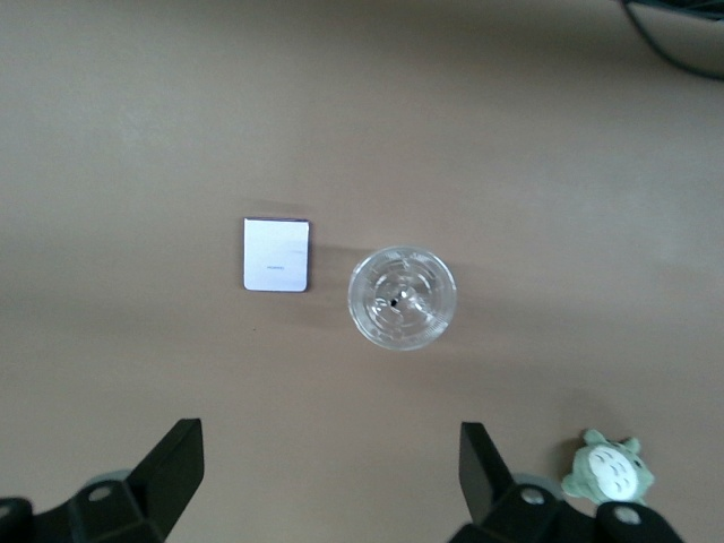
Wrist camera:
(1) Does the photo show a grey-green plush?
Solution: yep
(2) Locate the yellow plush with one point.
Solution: I can't answer that: there isn't a yellow plush in the photo.
